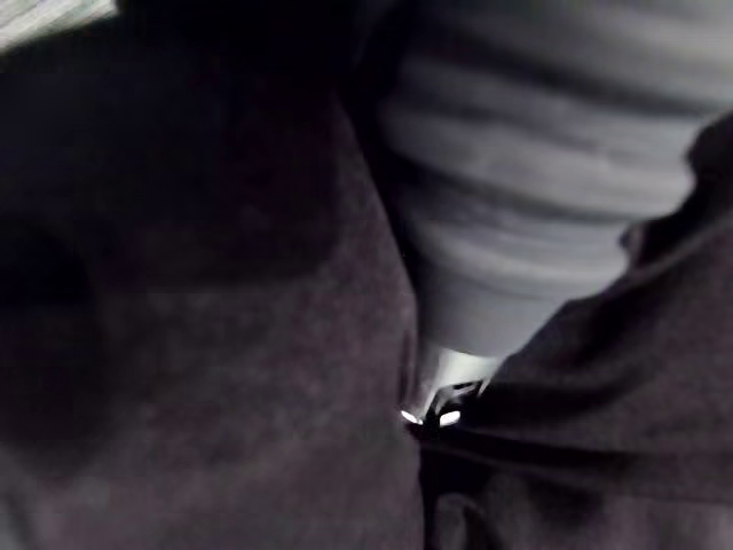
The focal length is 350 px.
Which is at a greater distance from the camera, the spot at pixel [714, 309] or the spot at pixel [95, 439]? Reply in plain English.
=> The spot at pixel [714, 309] is more distant.
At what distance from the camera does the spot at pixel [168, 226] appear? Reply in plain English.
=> The camera is 0.065m from the spot at pixel [168, 226].
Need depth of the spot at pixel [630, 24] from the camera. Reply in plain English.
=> The depth is 0.062m.
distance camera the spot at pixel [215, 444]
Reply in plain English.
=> It's roughly 0.062m from the lens.
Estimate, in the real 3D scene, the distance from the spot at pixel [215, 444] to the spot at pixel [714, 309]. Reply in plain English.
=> They're about 0.107m apart.
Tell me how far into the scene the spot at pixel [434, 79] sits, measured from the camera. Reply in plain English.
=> Maybe 0.061m.
